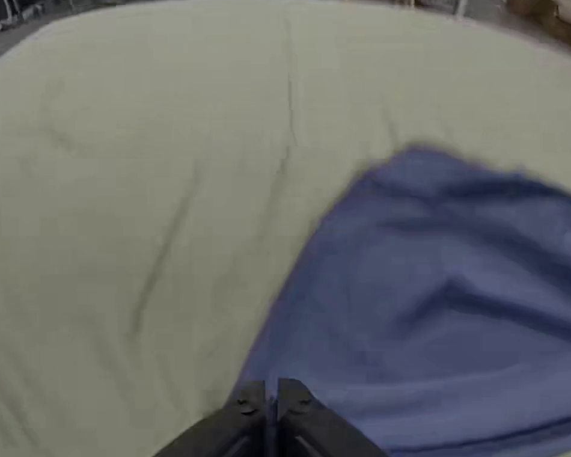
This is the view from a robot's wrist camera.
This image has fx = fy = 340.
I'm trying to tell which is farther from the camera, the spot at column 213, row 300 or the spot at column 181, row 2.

the spot at column 181, row 2

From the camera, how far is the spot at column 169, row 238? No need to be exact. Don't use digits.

twenty-eight centimetres

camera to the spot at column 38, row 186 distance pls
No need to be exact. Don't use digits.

thirty-two centimetres

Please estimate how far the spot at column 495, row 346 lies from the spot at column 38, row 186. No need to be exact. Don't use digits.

forty-six centimetres

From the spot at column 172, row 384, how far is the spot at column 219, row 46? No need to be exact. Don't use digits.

fifty-six centimetres

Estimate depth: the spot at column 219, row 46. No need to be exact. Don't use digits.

fifty-six centimetres

